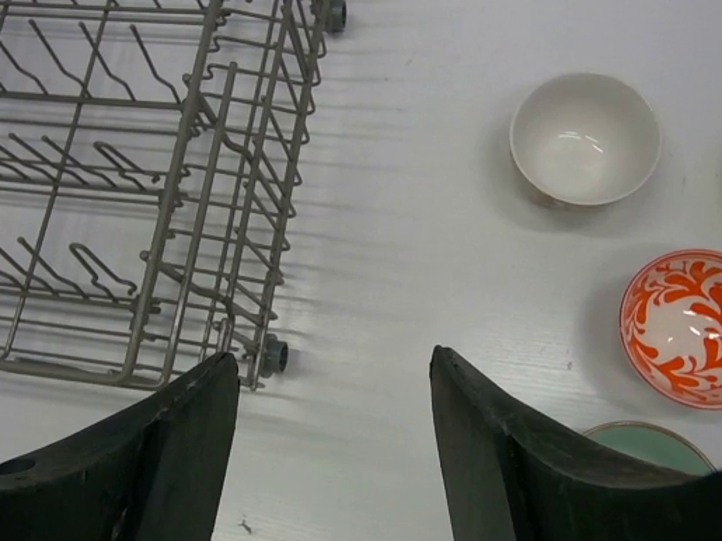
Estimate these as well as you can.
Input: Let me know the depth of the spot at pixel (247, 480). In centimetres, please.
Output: 44.4 centimetres
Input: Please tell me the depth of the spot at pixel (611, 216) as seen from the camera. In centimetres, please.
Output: 47.2 centimetres
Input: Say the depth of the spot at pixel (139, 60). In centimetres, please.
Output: 53.8 centimetres
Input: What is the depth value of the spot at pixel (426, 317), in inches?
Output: 18.3 inches
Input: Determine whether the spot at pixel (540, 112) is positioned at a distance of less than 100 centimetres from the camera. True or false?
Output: true
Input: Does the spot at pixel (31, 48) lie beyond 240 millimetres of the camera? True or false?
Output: true
